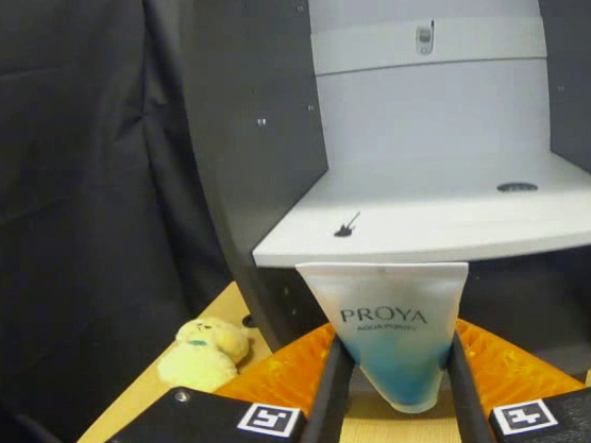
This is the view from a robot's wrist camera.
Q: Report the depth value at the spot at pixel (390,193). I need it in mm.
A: 366 mm
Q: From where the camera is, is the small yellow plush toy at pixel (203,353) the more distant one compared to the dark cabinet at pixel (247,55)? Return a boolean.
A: true
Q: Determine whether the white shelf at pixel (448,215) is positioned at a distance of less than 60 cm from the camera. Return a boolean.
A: true
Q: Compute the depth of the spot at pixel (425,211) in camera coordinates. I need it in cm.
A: 30.4 cm
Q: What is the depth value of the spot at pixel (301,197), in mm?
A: 418 mm
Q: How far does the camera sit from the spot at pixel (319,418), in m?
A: 0.083 m
